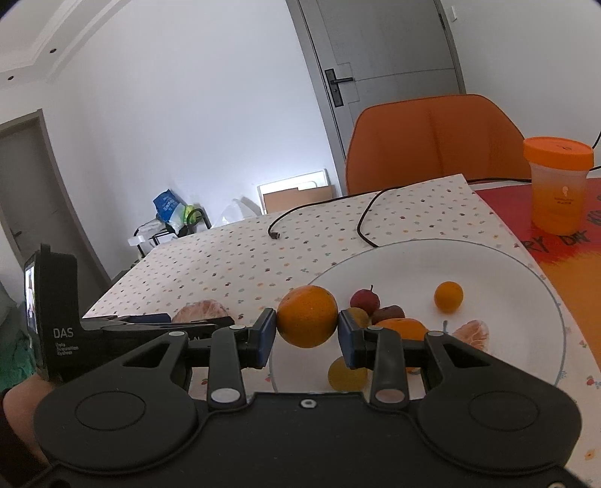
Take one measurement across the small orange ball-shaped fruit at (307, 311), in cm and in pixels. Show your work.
Real size ≈ 3.1 cm
Endpoints: (307, 285), (307, 348)
Size in pixels = 348 − 285 = 63 px
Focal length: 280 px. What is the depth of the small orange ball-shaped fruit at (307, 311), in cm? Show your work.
Distance from the camera = focal length × real size ÷ size in pixels = 280 × 3.1 ÷ 63 = 13.8 cm
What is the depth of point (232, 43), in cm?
133.0
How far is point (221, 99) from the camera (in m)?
1.52
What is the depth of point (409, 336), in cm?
16.0
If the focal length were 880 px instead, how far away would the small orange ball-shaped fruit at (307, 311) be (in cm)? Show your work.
Distance from the camera = focal length × real size ÷ size in pixels = 880 × 3.1 ÷ 63 = 43.3 cm
